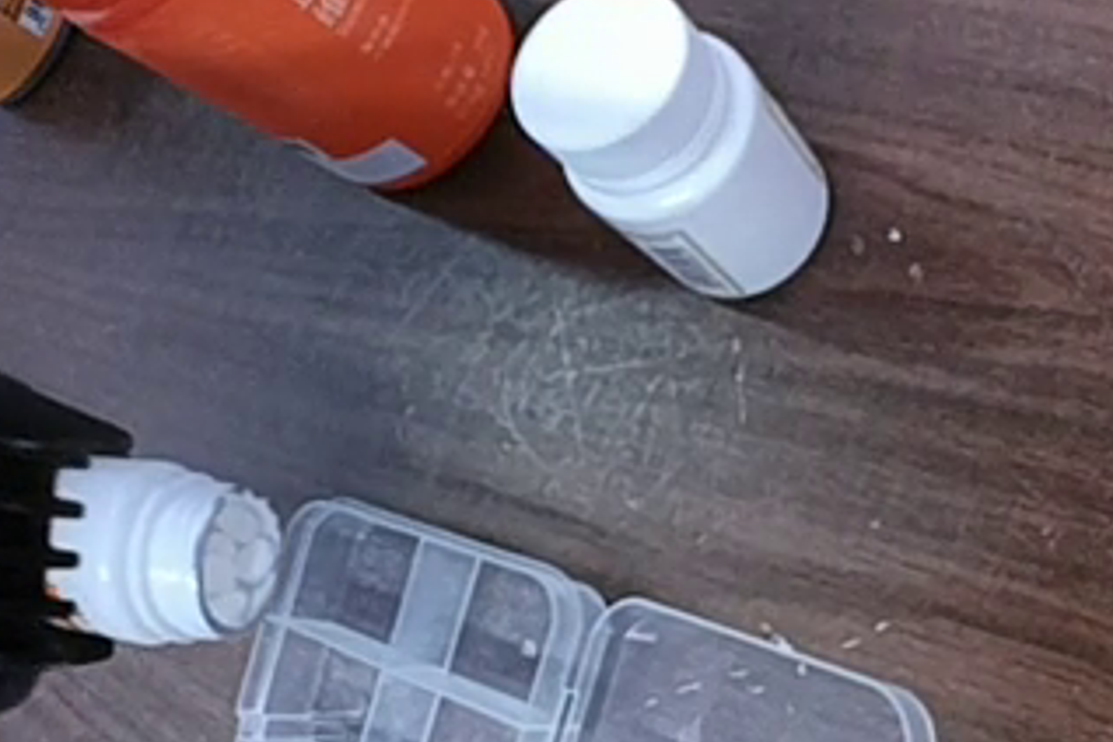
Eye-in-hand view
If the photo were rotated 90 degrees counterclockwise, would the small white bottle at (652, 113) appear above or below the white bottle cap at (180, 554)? Above
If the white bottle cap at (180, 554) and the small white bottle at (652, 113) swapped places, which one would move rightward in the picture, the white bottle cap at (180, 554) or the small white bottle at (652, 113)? The white bottle cap
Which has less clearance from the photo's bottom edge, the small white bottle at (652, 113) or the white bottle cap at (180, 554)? The white bottle cap
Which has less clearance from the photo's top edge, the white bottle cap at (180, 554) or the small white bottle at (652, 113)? The small white bottle
